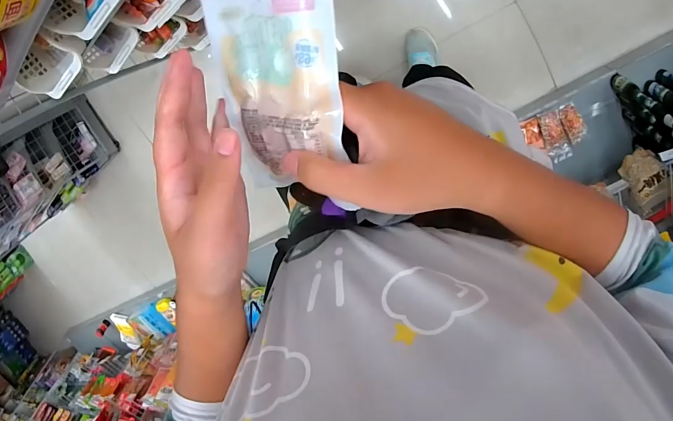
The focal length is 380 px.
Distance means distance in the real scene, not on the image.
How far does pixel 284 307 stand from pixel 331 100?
0.17 m

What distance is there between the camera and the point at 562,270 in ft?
0.80

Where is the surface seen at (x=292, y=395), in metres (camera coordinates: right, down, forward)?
(-0.028, 0.122, 0.228)

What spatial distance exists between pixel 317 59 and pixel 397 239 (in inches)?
5.54

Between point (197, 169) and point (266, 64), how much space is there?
8.2 centimetres

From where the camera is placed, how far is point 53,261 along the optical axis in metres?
2.21

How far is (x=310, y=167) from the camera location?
0.23 metres

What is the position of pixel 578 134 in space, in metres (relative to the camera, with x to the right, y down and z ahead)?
(0.819, -0.246, 1.065)

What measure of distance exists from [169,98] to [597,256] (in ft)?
1.08

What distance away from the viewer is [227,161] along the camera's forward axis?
21.4 cm

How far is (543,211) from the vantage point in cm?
23.5

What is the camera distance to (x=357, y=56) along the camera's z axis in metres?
1.22

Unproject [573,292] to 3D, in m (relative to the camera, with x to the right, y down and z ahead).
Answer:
(0.163, 0.057, 0.219)

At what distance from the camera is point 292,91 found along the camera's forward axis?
228mm

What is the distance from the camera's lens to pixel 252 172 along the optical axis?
316 millimetres

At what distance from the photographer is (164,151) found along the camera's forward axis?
213 mm

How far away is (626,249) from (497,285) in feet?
0.45
